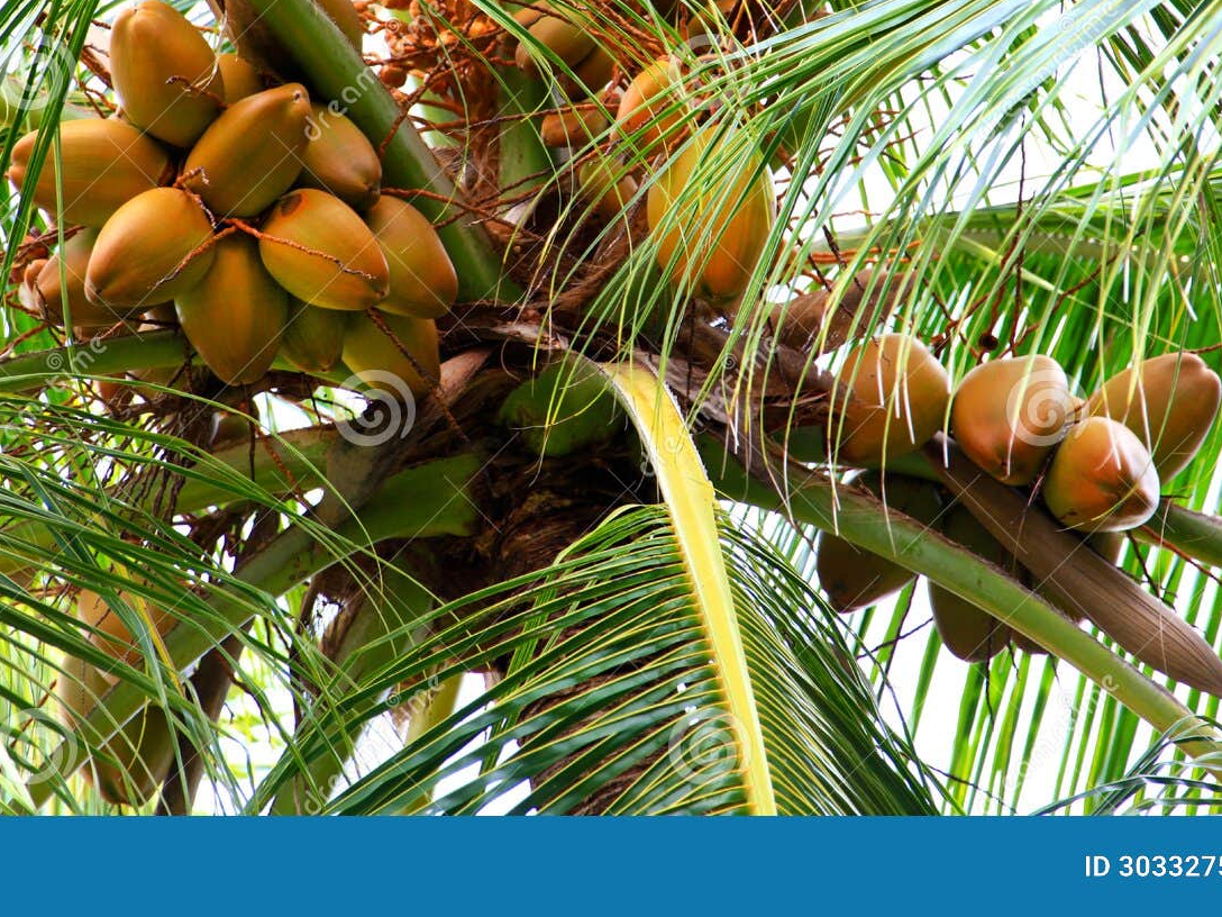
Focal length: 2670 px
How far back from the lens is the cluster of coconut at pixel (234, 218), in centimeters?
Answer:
Approximately 345.2 centimeters.
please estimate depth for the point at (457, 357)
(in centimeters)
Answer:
I'd say 374.0 centimeters.
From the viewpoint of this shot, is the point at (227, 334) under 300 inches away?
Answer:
yes
